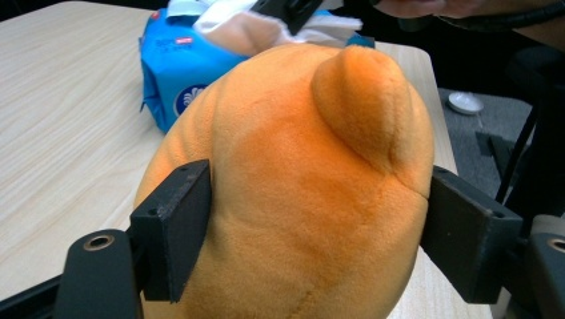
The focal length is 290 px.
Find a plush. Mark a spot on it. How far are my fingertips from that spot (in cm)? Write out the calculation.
Where the fingertips would meet: pixel (307, 178), depth ≈ 11.4 cm
Plush: pixel (300, 193), depth ≈ 7.0 cm
Forward = object depth - fingertip depth = 7.0 - 11.4 = -4.4 cm
Right of the fingertips ≈ -0.5 cm
Down from the fingertips ≈ 0.1 cm
Total distance = √(forward² + right² + down²) = √((-4.4)² + (-0.5)² + 0.1²) = 4.4 cm
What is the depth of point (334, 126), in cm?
6.9
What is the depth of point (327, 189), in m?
0.068
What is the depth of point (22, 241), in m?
0.171
